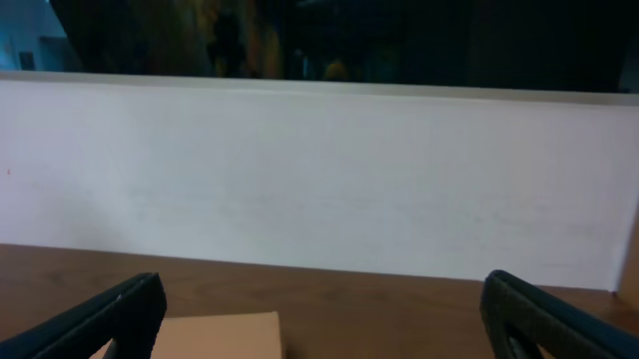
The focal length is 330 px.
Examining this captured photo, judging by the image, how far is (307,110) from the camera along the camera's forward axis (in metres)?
0.595

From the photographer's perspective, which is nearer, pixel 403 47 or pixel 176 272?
pixel 403 47

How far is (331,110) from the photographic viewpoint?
0.592 metres

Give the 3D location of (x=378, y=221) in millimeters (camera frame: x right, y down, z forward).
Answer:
(124, 87, 645)

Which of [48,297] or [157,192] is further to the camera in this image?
[157,192]

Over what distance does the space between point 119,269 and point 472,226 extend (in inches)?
27.62

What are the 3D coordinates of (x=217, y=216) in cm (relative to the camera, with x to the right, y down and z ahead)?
(-20.4, 8.0, 66.4)

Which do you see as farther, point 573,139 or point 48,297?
point 573,139

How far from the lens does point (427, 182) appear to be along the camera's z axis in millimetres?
620

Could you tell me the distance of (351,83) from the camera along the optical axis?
588 millimetres

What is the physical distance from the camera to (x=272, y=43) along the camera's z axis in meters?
0.607

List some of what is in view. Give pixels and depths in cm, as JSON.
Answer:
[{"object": "white wall", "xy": [319, 171], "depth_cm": 62.4}]

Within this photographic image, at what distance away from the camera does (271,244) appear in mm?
672

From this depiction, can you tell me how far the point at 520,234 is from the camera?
635 mm

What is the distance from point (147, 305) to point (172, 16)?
2.174 ft

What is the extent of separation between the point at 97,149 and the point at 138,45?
0.222 m

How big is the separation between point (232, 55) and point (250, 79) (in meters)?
0.057

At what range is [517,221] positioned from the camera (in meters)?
0.629
